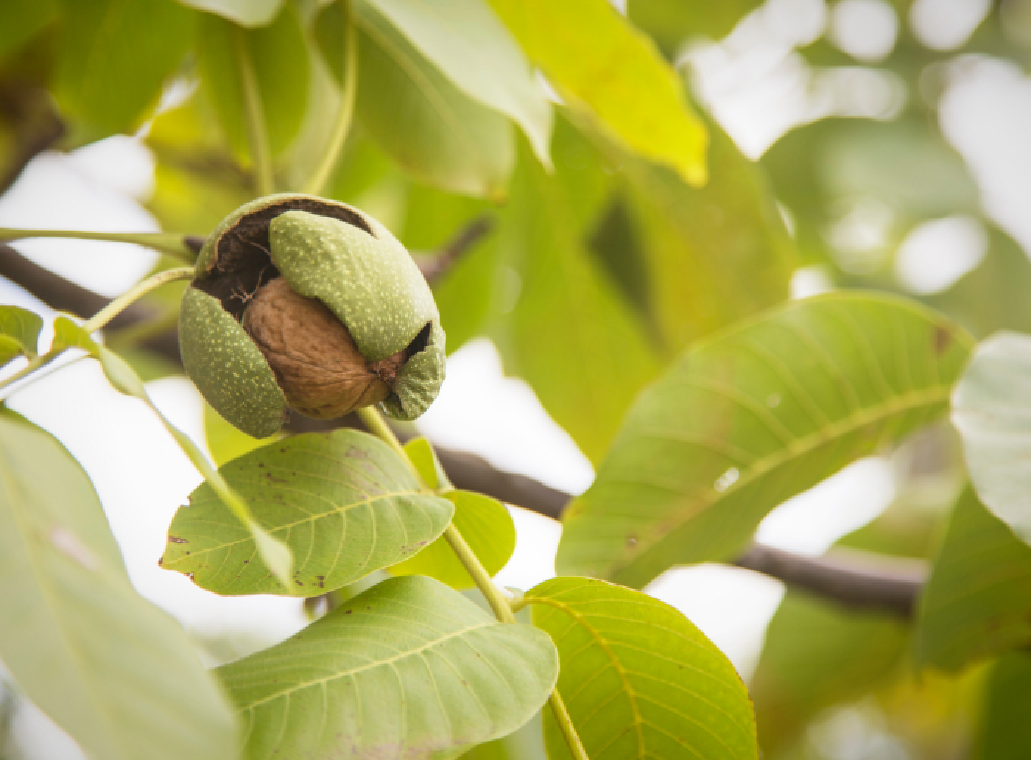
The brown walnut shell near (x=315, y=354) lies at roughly 203 mm from the camera.
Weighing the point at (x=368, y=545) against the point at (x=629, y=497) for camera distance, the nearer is the point at (x=368, y=545).
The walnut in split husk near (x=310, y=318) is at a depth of 204 mm.
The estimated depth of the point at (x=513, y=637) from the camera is 207 mm.
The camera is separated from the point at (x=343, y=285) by 199 mm.
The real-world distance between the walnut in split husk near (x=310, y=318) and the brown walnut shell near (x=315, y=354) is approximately 7 mm.
